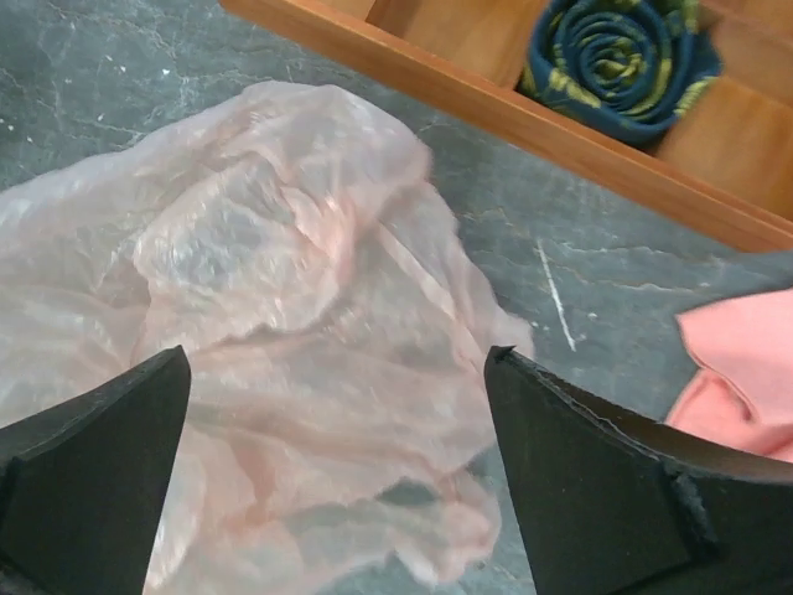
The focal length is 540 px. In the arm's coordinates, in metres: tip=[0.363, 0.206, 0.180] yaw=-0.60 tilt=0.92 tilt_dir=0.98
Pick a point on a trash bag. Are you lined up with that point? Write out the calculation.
Trash bag: pixel (247, 241)
Going straight down, the gripper lands at: (341, 340)
Error right in the image ≈ -0.042 m
Error up in the image ≈ 0.046 m
Image right, in the arm's axes = (cos(yaw), sin(yaw)) = (cos(-0.60), sin(-0.60)) = (0.825, -0.565)
Image up, in the arm's axes = (-sin(yaw), cos(yaw)) = (0.565, 0.825)
Move = error right × image right + error up × image up = -0.042 × (0.825, -0.565) + 0.046 × (0.565, 0.825) = (-0.009, 0.062) m
New position = tip + move = (0.363, 0.206) + (-0.009, 0.062) = (0.354, 0.268) m
Length of the move = √((-0.009)² + 0.062²) = 0.063 m
Lined up (within 0.02 m)? 0.063 ≥ 0.02, so no
